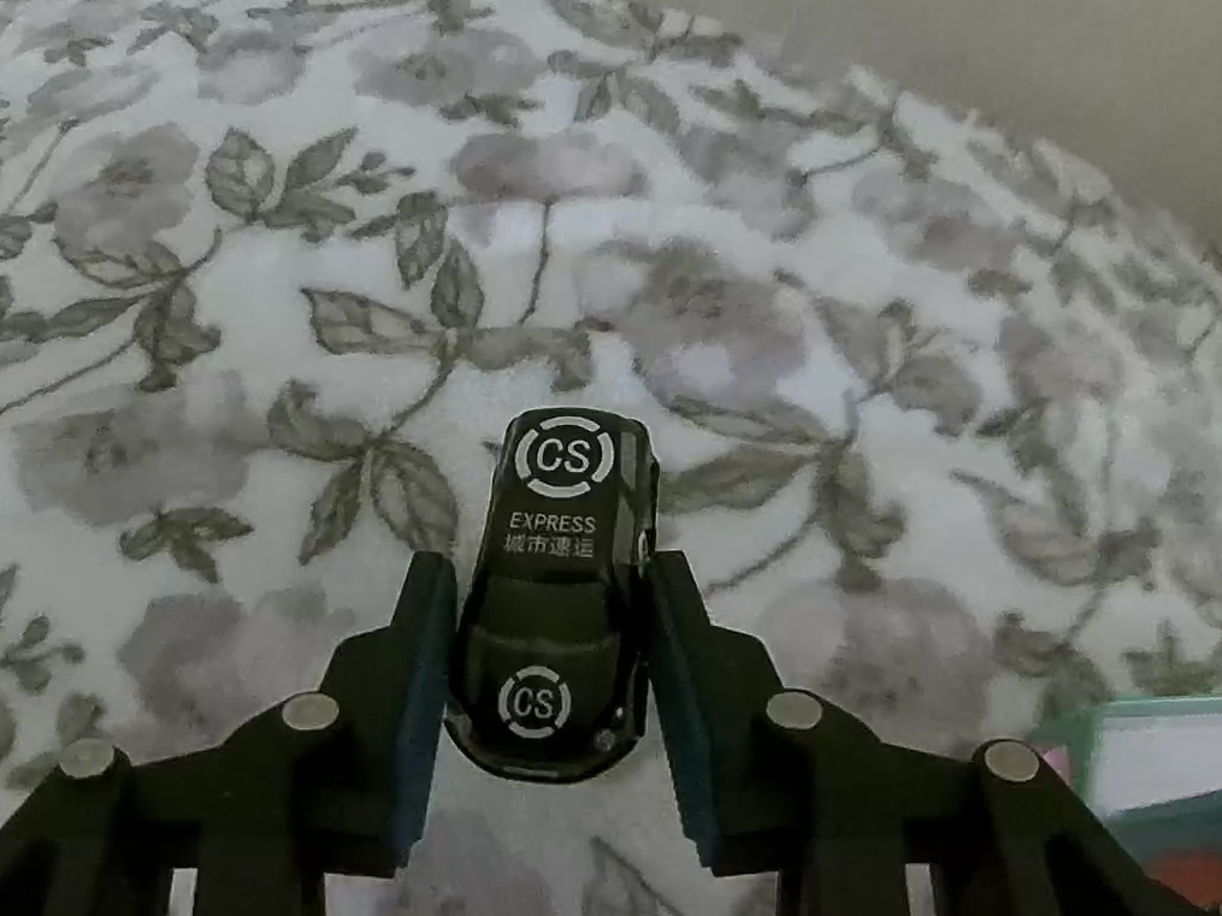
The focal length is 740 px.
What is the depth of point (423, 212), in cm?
23.7
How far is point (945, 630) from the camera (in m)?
0.176
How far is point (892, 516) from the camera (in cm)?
19.3
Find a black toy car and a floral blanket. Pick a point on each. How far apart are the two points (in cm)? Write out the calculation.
Black toy car: pixel (547, 662), depth ≈ 10.9 cm
Floral blanket: pixel (52, 364), depth ≈ 19.5 cm
Gap in the image plane ≈ 16.1 cm
Depth gap = 19.5 - 10.9 = 8.6 cm
Total distance = √(gap in the image plane² + depth gap²) = √(16.1² + 8.6²) = 18.3 cm
